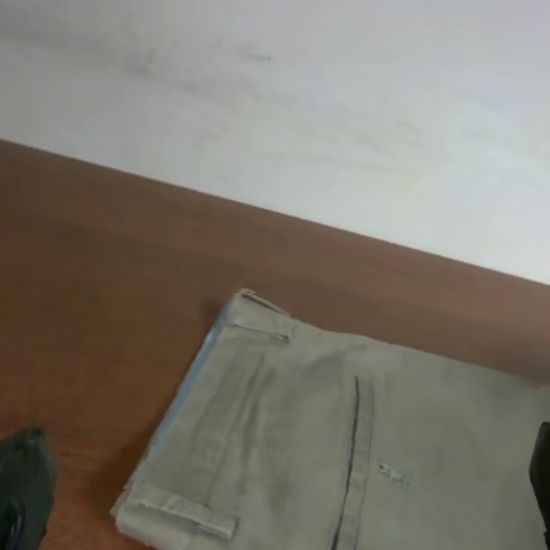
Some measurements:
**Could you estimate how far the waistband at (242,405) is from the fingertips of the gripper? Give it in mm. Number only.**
251

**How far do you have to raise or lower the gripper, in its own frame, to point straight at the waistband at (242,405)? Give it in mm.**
155 down

